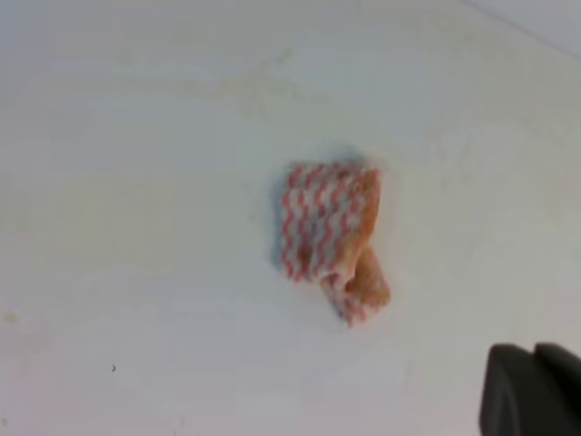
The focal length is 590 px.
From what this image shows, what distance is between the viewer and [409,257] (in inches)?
18.40

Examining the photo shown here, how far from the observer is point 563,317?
46.7 cm

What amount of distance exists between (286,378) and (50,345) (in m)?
0.17

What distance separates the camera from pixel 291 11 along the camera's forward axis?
0.50 meters

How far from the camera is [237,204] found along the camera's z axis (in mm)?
462

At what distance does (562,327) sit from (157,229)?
1.066 feet

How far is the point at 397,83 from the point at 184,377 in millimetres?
292

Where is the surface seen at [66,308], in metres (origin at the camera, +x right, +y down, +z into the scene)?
(-0.162, 0.066, 0.426)

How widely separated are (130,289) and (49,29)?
21.3 cm

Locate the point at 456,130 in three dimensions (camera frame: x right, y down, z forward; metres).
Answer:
(0.139, -0.073, 0.496)

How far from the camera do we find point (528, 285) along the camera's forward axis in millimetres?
468

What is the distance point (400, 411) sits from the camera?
0.44 meters

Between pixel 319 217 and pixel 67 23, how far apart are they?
24.9 centimetres

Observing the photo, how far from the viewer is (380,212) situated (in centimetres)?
47.4

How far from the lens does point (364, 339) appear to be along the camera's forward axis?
0.45m

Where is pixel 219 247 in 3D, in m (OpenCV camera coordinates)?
(-0.055, 0.022, 0.453)

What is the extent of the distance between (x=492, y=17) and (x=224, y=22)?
0.23 m

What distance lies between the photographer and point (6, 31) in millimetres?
459
